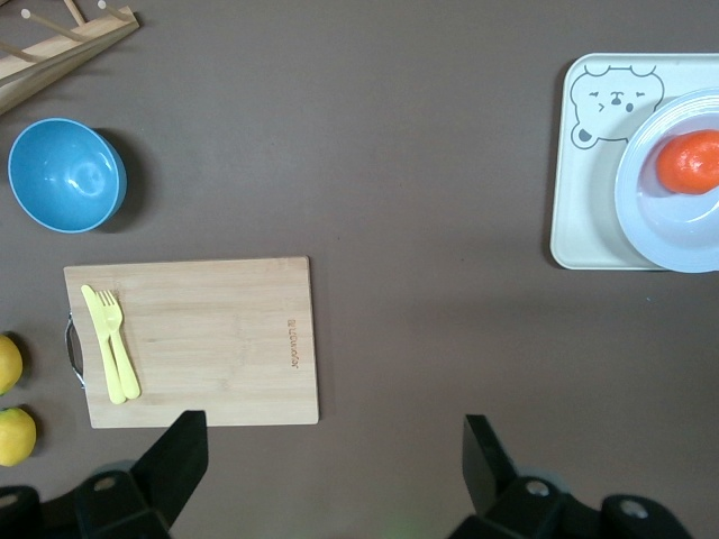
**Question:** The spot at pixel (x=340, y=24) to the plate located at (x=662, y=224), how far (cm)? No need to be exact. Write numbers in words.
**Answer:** forty-eight centimetres

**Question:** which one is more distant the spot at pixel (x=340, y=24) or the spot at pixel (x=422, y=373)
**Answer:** the spot at pixel (x=422, y=373)

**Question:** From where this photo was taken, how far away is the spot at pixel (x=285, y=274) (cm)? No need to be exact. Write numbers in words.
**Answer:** fifty-eight centimetres

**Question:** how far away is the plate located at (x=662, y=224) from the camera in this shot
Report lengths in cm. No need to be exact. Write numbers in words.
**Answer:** fifty-six centimetres

